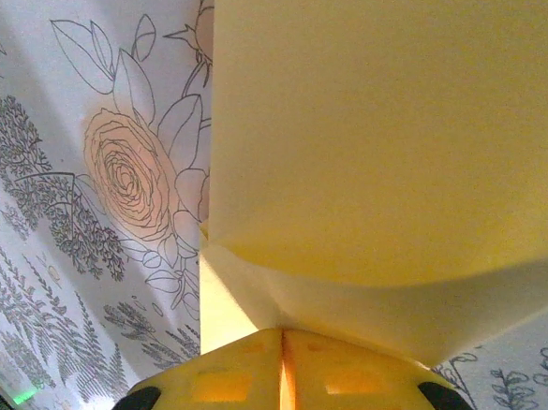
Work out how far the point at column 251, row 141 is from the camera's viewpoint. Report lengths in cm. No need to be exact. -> 8
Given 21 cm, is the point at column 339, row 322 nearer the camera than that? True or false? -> true
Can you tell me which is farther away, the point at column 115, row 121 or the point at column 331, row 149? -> point at column 115, row 121
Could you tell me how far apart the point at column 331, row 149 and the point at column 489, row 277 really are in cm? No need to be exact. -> 4
